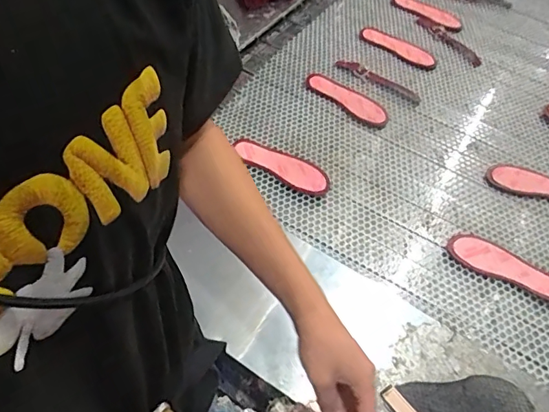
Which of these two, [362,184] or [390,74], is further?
[390,74]

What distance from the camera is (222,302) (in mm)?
795

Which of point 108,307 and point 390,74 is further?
point 390,74

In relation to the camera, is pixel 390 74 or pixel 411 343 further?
pixel 390 74

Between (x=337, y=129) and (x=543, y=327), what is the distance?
0.586m

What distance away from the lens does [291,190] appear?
3.271 ft

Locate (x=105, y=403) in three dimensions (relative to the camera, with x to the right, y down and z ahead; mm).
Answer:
(-127, 149, 358)

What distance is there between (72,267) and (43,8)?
133mm

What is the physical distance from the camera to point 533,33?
1.449m

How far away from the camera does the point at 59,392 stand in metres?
0.303

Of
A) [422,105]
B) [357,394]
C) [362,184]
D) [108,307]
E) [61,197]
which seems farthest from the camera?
[422,105]

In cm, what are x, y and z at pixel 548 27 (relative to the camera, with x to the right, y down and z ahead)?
(84.2, -54.8, 144.7)

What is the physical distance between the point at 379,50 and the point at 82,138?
122.0 centimetres

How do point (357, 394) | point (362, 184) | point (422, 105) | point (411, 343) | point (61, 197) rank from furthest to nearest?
1. point (422, 105)
2. point (362, 184)
3. point (411, 343)
4. point (357, 394)
5. point (61, 197)

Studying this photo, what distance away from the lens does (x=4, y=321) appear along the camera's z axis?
0.771 ft

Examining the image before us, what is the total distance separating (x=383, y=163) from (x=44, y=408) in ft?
2.925

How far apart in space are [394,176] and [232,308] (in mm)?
491

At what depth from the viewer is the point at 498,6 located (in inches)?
60.66

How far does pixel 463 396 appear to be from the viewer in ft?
2.378

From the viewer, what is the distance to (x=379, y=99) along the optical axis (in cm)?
117.6

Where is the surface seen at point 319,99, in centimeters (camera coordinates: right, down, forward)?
(11.2, -26.4, 116.4)

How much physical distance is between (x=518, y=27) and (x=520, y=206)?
0.762m

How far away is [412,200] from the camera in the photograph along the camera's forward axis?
1023 mm
